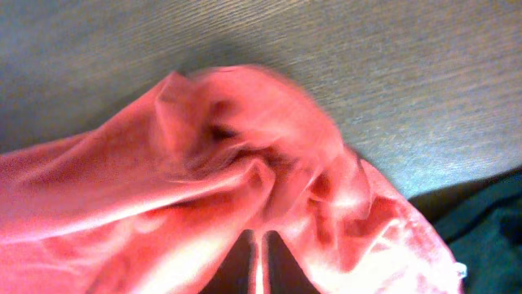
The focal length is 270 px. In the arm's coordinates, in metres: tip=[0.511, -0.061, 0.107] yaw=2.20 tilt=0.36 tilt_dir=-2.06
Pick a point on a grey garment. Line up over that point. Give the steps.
Grey garment: at (479, 229)
Where the gripper would land: (280, 183)
Gap right in the picture ~ 0.132 m
Gap up in the picture ~ -0.028 m
Picture right, in the arm's axes = (cos(yaw), sin(yaw)) = (cos(2.20), sin(2.20)) = (-0.589, 0.808)
Picture up, in the arm's axes = (-sin(yaw), cos(yaw)) = (-0.808, -0.589)
Move = gap right * picture right + gap up * picture up = 0.132 * (-0.589, 0.808) + (-0.028) * (-0.808, -0.589) = (-0.055, 0.123) m
New position = tip + move = (0.511, -0.061) + (-0.055, 0.123) = (0.456, 0.062) m
Distance to move = sqrt((-0.055)**2 + 0.123**2) = 0.135 m
Lined up before the move (within 0.02 m)? 0.135 >= 0.02, so no
